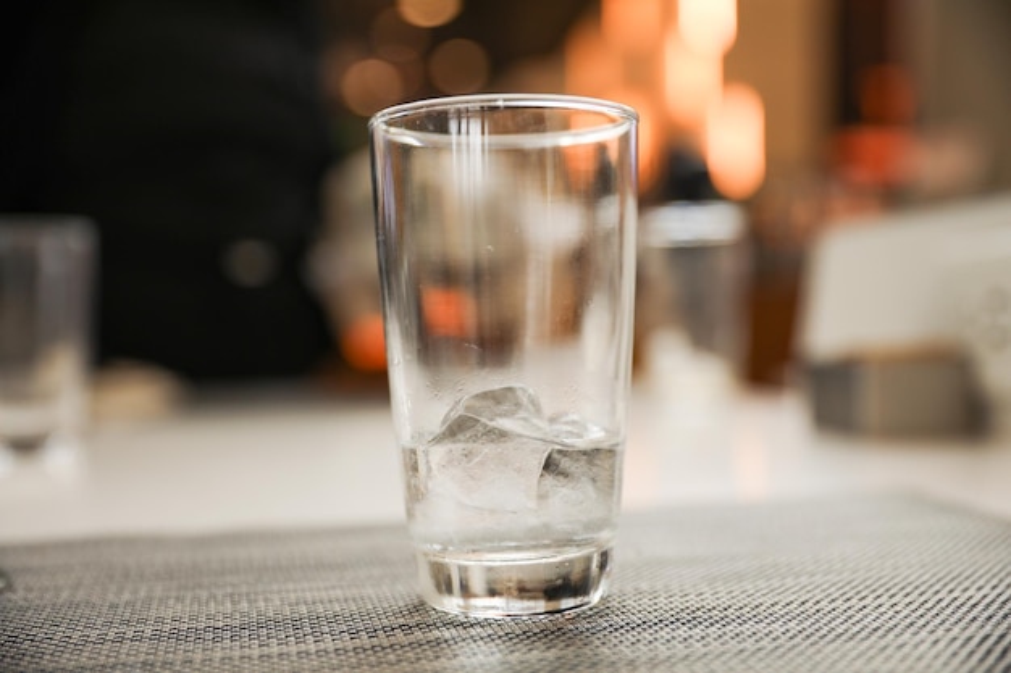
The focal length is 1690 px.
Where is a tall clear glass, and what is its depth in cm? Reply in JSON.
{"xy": [511, 338], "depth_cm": 44.3}
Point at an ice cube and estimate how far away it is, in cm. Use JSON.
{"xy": [491, 451], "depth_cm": 44.2}
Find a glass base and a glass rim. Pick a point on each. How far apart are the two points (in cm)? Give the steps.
Glass base: pixel (514, 581), depth ≈ 44.2 cm
Glass rim: pixel (511, 100), depth ≈ 44.4 cm
Difference across the image ≈ 12.6 cm
Depth difference = 44.4 - 44.2 = 0.2 cm
Distance = sqrt(difference across the image^2 + depth difference^2) = sqrt(12.6^2 + 0.2^2) = 12.6 cm
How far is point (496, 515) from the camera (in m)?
0.439
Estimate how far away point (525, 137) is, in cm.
44.5
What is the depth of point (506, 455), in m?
0.442
